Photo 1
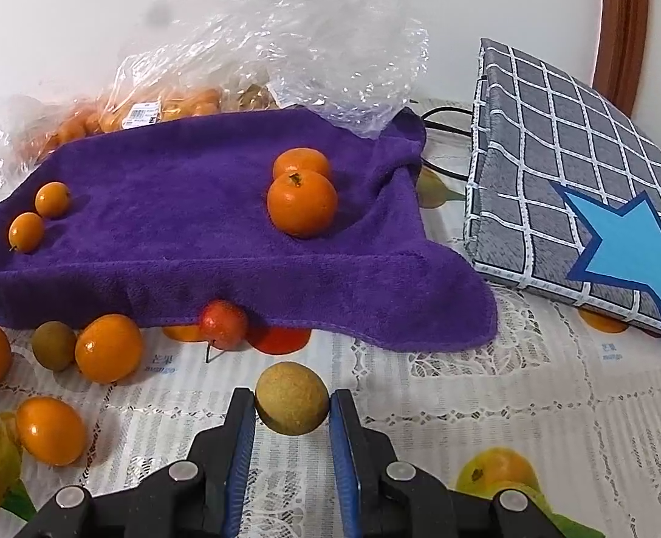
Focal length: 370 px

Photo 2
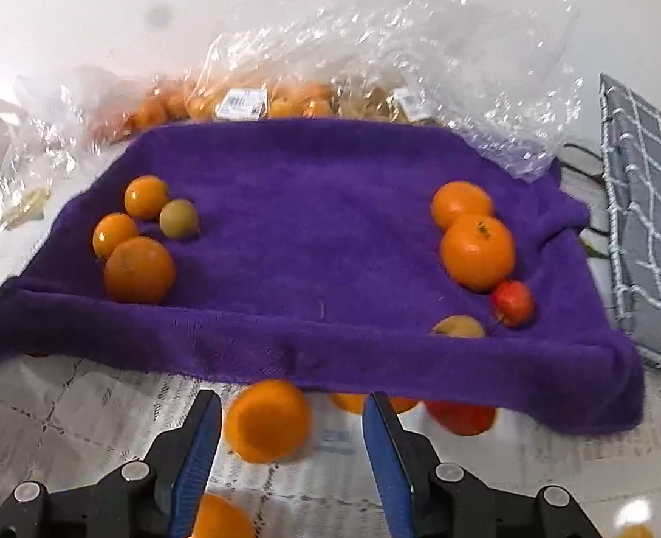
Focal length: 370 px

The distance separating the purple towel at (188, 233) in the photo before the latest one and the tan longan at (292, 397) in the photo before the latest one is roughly 165 mm.
